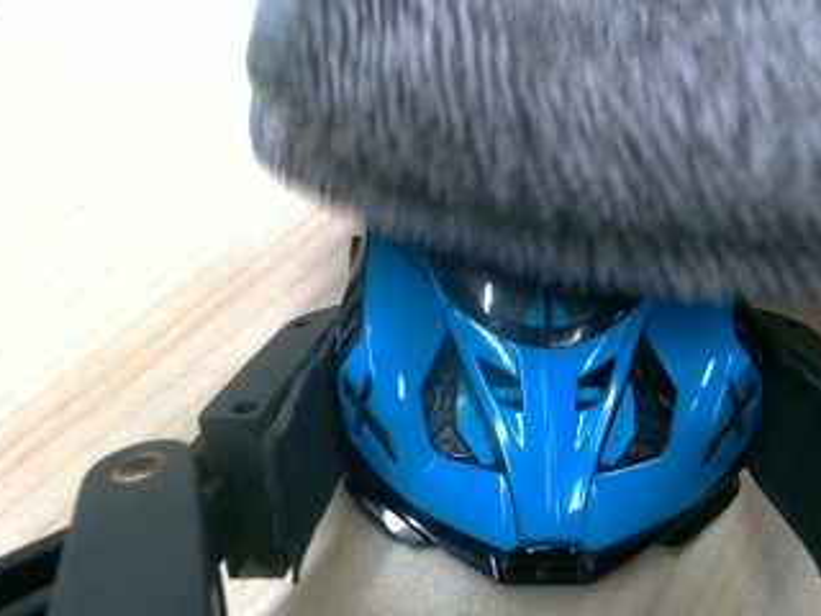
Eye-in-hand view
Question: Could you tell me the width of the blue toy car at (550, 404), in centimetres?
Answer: That'd be about 5.6 centimetres.

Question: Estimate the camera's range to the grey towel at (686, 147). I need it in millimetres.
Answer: Looks like 65 millimetres.

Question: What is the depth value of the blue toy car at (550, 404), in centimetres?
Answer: Roughly 7.5 centimetres.

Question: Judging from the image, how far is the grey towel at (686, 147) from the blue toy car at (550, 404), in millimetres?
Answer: About 36 millimetres apart.

